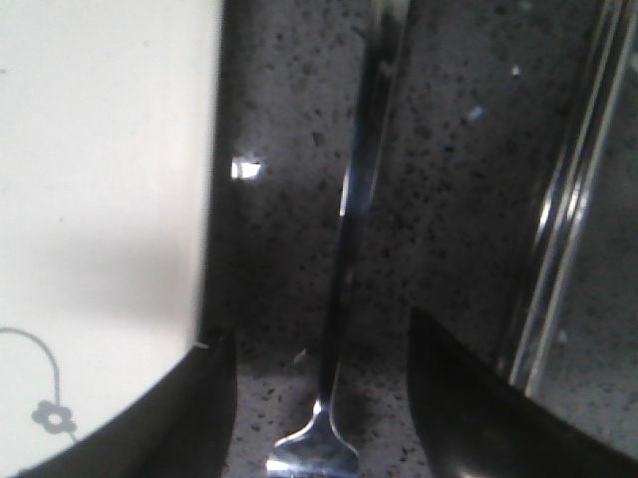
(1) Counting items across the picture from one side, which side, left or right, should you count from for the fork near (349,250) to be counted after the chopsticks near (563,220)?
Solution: right
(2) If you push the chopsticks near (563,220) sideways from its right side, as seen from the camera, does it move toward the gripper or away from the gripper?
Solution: toward the gripper
